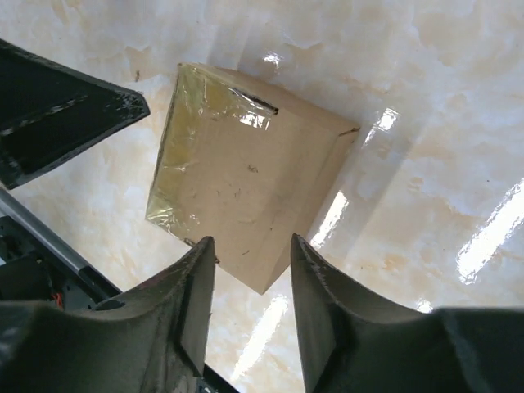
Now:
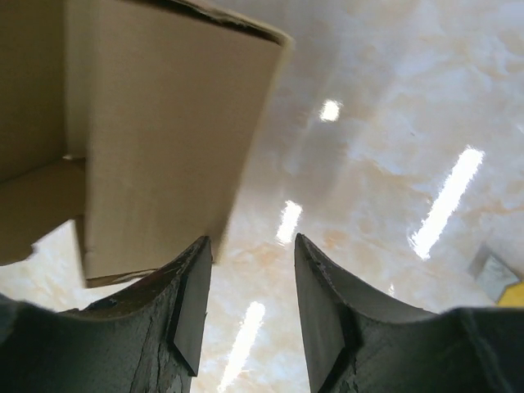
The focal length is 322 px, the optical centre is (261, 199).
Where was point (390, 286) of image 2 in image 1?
hidden
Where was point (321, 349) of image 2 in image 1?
on the gripper
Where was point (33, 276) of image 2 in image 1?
[109, 246]
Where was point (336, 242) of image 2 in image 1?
[395, 265]
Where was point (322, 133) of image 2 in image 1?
[399, 165]
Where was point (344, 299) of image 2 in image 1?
on the gripper
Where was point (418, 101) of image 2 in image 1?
[499, 151]
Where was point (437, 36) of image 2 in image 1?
out of view
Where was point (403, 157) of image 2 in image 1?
[474, 200]
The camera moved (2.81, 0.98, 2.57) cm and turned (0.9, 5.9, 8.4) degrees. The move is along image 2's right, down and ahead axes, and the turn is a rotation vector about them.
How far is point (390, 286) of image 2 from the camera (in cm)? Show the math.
In image 1: hidden, so can't triangulate
Depth ≈ 20.3 cm
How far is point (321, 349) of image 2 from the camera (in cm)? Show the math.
In image 1: it moves with the camera, so can't triangulate
Depth ≈ 8.5 cm
